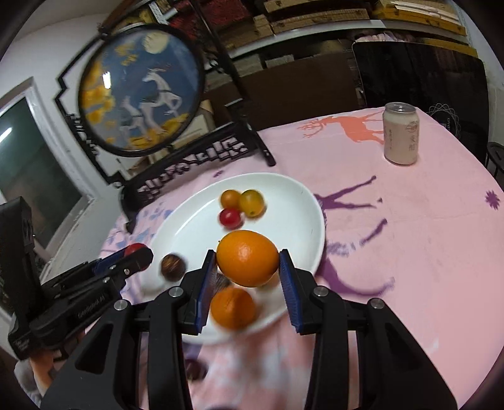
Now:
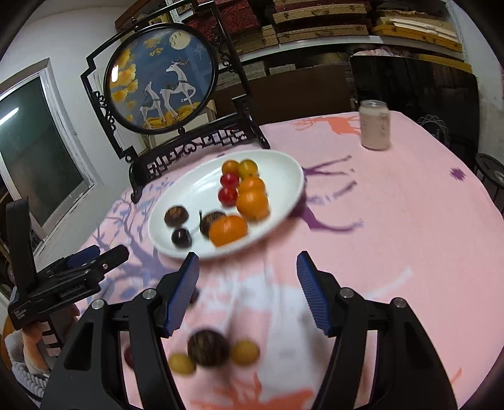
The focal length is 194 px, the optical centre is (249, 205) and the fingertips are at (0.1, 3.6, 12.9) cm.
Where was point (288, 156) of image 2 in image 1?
[298, 183]
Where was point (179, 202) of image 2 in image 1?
[174, 248]
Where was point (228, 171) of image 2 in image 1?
[228, 206]
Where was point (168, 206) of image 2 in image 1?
[163, 250]
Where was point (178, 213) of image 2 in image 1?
[174, 266]
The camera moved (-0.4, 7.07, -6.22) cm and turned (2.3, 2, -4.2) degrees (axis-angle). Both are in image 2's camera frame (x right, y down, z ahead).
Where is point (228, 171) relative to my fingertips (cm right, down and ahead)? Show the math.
Same point in image 1: (228, 206)
Lens distortion: small
Corrected for the turn = (228, 206) rotated by (-2.3, -2, 4.2) degrees = (221, 212)
Disparity in y = 212 - 171 = 41 px
Pixels from centre = 212 - 205 = 7 px
Depth = (focal length · move down - pixels from centre · move ahead) / disparity = (194 · 7.07 - 7 · (-6.22)) / 41 = (1371.58 - (-43.54)) / 41 = 1415.12 / 41 = 34.5 cm
Right of the camera = (x - centre x) · depth / focal length = (228 - 249) · 34.5 / 194 = -3.7 cm
Down from the camera = (y - centre y) · depth / focal length = (171 - 205) · 34.5 / 194 = -6.0 cm
Offset = (right, down, depth) - fingertips = (-3.7, -6.0, 34.5) - (0.1, 3.6, 12.9) = (-3.8, -9.6, 21.6) cm
Would the fingertips close on that exact spot? no
